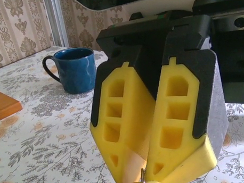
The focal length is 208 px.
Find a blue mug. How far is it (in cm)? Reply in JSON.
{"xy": [76, 68], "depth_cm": 44.5}
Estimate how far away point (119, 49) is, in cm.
12.6
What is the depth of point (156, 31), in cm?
11.2
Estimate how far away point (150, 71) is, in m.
0.126
